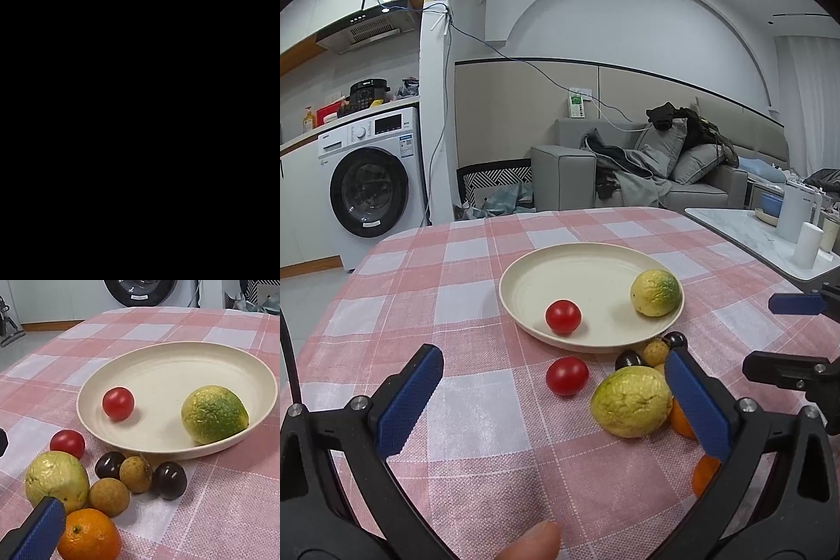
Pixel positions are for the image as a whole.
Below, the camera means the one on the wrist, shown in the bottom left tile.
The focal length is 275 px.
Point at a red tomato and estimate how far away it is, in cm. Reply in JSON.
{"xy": [117, 402], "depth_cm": 25.1}
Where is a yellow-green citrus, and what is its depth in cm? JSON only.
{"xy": [214, 415], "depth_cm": 19.8}
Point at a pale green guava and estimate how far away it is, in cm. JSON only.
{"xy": [56, 478], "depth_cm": 15.9}
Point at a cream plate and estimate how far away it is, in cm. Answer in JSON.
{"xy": [188, 358], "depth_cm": 34.1}
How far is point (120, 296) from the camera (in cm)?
142.9
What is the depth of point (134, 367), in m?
0.33
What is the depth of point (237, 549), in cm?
15.7
